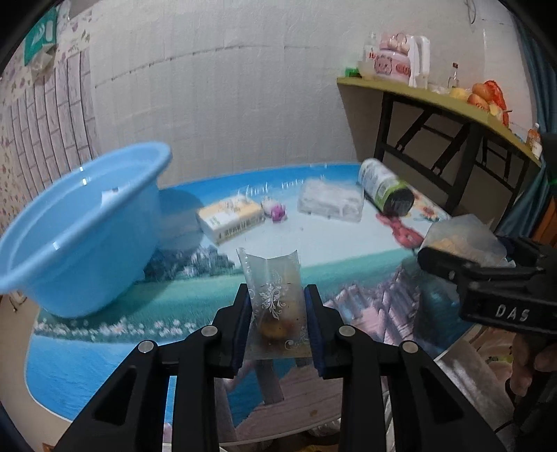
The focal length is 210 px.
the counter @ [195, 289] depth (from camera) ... 17.0 centimetres.
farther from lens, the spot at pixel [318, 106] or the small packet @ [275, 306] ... The spot at pixel [318, 106].
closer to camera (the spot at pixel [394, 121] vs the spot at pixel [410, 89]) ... The spot at pixel [410, 89].
